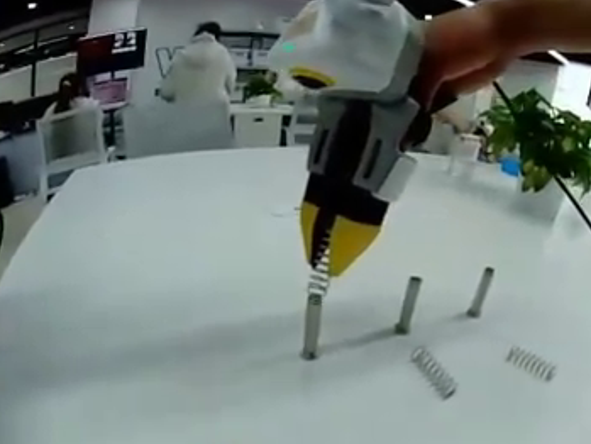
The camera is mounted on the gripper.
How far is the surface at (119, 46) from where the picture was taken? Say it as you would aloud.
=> two hundred seventy-one centimetres
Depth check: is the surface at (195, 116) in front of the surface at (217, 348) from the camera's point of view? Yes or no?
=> no
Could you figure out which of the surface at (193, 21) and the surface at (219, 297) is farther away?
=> the surface at (193, 21)
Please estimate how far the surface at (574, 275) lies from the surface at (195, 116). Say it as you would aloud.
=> one hundred thirty-three centimetres
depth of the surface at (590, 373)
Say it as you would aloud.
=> twenty-six centimetres
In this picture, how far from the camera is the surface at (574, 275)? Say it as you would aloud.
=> forty-eight centimetres
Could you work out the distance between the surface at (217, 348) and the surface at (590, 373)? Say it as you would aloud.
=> thirty-eight centimetres
